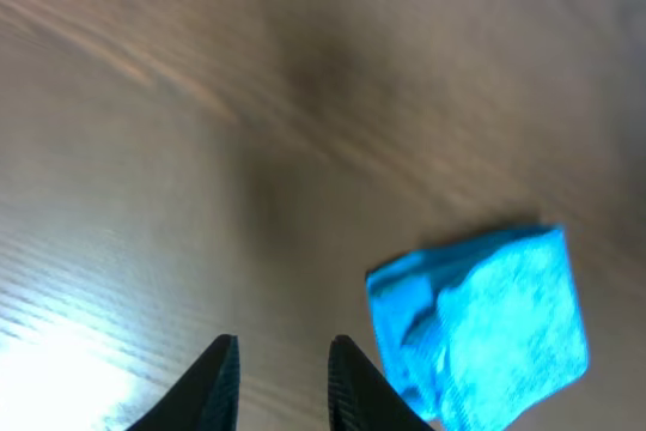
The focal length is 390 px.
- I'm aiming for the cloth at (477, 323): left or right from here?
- right
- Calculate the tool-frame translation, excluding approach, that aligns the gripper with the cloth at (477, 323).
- right 0.134 meters; down 0.108 meters
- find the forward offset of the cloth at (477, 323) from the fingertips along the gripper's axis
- ~0.133 meters
